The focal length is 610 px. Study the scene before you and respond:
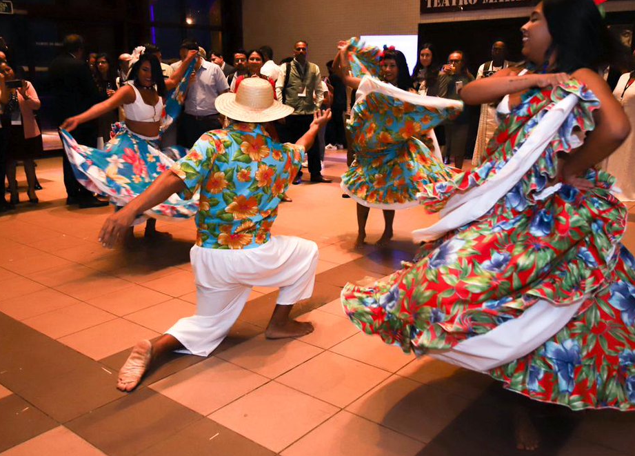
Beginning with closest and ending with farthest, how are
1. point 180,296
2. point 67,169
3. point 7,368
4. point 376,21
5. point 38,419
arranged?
point 38,419 → point 7,368 → point 180,296 → point 67,169 → point 376,21

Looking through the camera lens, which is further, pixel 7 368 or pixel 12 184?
pixel 12 184

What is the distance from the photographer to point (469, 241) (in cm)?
215

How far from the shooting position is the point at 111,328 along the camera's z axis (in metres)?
3.52

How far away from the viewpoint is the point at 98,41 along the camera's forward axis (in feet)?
38.1

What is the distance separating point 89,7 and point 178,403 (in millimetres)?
10180

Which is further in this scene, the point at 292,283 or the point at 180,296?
the point at 180,296

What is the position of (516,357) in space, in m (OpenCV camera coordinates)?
(0.68, 0.44, 2.04)

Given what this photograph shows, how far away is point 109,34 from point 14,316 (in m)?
9.27

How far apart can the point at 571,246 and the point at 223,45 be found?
12560 millimetres

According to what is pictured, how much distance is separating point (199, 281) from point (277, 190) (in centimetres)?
59

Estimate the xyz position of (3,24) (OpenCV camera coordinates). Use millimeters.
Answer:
(-5118, -3321, 10122)

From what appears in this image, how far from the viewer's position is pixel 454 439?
7.77 ft

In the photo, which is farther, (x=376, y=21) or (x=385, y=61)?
(x=376, y=21)

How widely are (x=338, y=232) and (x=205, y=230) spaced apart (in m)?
2.64

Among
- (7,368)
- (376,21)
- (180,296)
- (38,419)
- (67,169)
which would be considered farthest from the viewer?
(376,21)

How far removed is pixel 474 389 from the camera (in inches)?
109

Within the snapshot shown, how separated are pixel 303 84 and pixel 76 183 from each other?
9.82 ft

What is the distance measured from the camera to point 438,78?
8.01 metres

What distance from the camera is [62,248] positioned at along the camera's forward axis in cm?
516

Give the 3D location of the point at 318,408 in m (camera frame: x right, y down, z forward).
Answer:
(0.01, 0.77, 2.62)

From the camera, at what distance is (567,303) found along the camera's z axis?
1.99 m

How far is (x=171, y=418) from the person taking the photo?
8.45 feet
